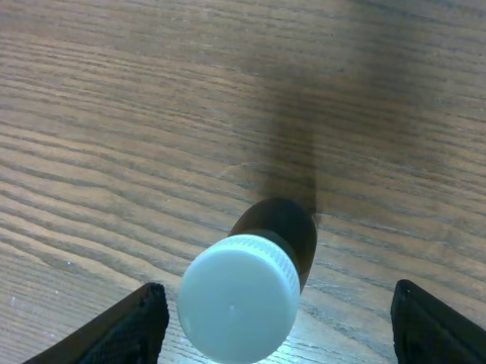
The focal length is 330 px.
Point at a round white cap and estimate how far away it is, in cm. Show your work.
Position in the image: (238, 304)
Endpoints: (177, 299), (299, 299)
Span in the image = 299 - 177 = 122 px
Actual span ≈ 2.9 cm
Distance from the camera = focal length * actual span / span in the image = 330 * 2.9 / 122 = 7.8 cm
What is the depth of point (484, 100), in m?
0.180
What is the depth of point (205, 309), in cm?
7.8
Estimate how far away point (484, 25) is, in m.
0.182
